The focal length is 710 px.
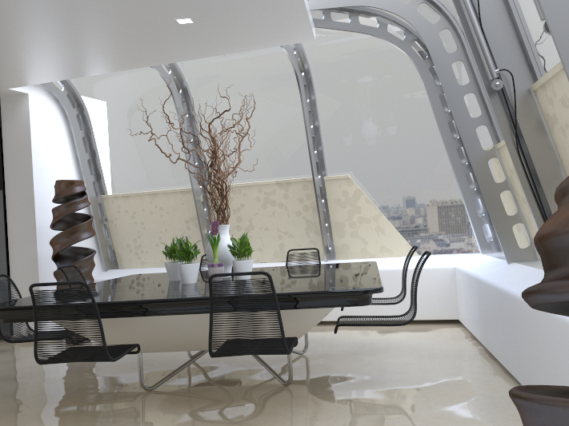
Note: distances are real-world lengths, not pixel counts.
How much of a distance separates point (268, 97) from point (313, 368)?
374 centimetres

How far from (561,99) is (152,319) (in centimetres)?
280

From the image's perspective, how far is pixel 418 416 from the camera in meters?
4.09

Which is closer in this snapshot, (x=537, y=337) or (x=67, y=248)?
(x=537, y=337)

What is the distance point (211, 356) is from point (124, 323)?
38.5 inches

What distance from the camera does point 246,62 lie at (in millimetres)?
8137

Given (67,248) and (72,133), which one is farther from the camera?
(72,133)

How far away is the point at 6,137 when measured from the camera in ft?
27.8

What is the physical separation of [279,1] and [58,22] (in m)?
1.80

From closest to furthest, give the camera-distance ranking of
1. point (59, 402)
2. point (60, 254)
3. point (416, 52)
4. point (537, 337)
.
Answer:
1. point (537, 337)
2. point (59, 402)
3. point (416, 52)
4. point (60, 254)

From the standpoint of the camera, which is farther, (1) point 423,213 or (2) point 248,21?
(1) point 423,213

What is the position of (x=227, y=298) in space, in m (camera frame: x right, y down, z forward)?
(-0.31, 0.46, 3.81)

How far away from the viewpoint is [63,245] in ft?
25.4

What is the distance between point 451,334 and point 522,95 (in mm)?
3163

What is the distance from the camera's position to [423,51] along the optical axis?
7.50 metres

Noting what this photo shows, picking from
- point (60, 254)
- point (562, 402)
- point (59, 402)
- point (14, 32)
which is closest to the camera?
point (562, 402)

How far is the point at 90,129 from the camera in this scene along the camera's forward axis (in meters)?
9.22

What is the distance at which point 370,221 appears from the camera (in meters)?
8.29

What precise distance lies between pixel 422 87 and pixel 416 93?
0.09m

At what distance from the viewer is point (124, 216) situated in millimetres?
9367

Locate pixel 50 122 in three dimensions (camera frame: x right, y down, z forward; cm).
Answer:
(-285, -110, 870)

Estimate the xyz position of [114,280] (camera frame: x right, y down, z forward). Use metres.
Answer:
(-1.52, 0.61, 6.34)

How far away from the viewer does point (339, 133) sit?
8174mm
